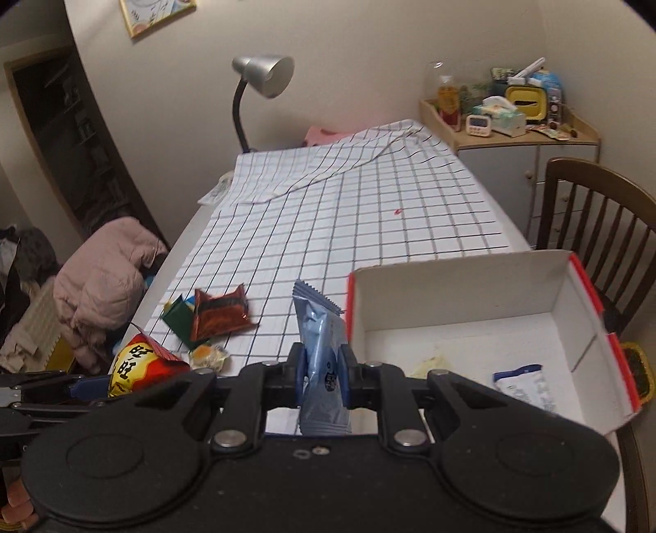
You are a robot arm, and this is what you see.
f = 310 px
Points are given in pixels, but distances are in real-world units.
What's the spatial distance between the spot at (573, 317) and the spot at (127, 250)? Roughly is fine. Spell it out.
One thousand three hundred thirty-nine millimetres.
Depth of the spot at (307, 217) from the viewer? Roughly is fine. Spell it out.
Six hundred eighty-four millimetres.
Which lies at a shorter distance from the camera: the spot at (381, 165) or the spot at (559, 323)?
The spot at (559, 323).
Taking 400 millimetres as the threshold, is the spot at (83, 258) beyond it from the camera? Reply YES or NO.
YES.
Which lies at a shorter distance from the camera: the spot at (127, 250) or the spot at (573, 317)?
The spot at (573, 317).
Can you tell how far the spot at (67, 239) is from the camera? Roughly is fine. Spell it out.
One thousand six hundred twenty millimetres.
